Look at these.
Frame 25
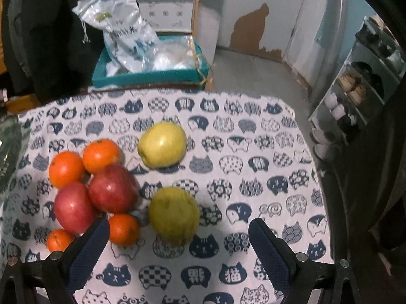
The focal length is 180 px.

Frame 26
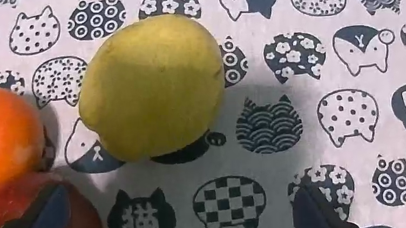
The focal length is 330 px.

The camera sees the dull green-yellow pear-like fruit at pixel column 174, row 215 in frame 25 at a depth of 194 mm.
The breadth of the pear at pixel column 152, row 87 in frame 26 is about 77 mm.
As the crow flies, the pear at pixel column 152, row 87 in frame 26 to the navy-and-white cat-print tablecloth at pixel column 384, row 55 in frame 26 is 161 mm.
